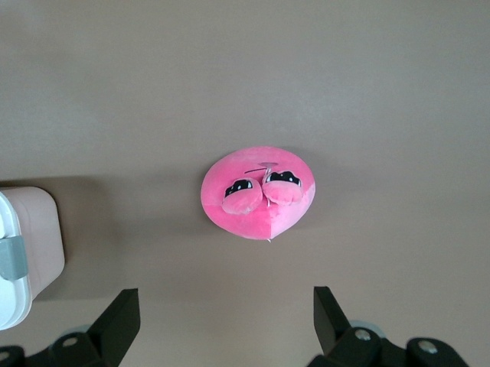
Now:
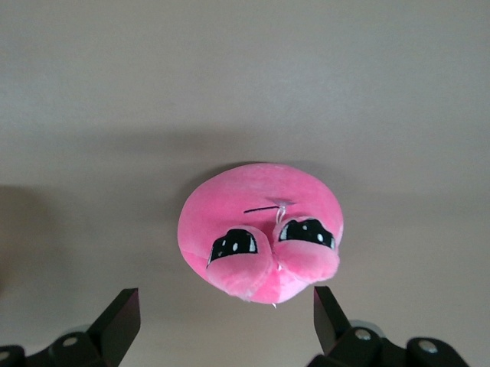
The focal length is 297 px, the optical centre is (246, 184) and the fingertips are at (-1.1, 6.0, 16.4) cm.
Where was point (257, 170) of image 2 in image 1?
[253, 149]
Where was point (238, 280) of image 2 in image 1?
[241, 203]
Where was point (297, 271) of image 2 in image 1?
[276, 197]
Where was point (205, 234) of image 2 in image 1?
[220, 189]
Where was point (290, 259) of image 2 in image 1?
[272, 191]
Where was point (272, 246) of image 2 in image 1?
[262, 186]
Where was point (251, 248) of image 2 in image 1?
[249, 186]
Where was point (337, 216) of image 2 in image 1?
[308, 177]
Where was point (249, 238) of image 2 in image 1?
[248, 182]
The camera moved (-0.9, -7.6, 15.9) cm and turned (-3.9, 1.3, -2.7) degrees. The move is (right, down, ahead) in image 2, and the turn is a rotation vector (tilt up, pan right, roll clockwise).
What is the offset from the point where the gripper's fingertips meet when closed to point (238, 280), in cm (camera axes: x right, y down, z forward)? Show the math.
Match in image 1: (241, 203)
Lens distortion: small
With the camera's turn undone = (241, 203) rotated by (3.9, -1.3, 2.7) degrees = (234, 182)
Parallax in y = 182 - 280 = -98 px
Pixels from centre = 182 - 184 = -2 px
Depth = (focal length × move down - pixels from centre × move ahead) / parallax = (297 × (-7.6) - (-2) × 15.9) / (-98) = (-2257.2 - (-31.8)) / (-98) = -2225.4 / (-98) = 22.7 cm
Right of the camera = (x - centre x) × depth / focal length = (238 - 246) × 22.7 / 297 = -0.6 cm
Down from the camera = (y - centre y) × depth / focal length = (280 - 184) × 22.7 / 297 = 7.3 cm
Offset = (right, down, depth) - fingertips = (-0.6, 7.3, 22.7) - (-1.1, 6.0, 16.4) = (0.5, 1.3, 6.3) cm
Between the fingers? no
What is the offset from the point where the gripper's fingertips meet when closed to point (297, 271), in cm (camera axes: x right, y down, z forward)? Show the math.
Match in image 1: (276, 197)
Lens distortion: small
With the camera's turn undone = (276, 197) rotated by (3.9, -1.3, 2.7) degrees = (269, 178)
Parallax in y = 178 - 271 = -93 px
Pixels from centre = 178 - 184 = -6 px
Depth = (focal length × move down - pixels from centre × move ahead) / parallax = (297 × (-7.6) - (-6) × 15.9) / (-93) = (-2257.2 - (-95.4)) / (-93) = -2161.8 / (-93) = 23.2 cm
Right of the camera = (x - centre x) × depth / focal length = (297 - 246) × 23.2 / 297 = 4.0 cm
Down from the camera = (y - centre y) × depth / focal length = (271 - 184) × 23.2 / 297 = 6.8 cm
Offset = (right, down, depth) - fingertips = (4.0, 6.8, 23.2) - (-1.1, 6.0, 16.4) = (5.1, 0.8, 6.8) cm
Between the fingers? no
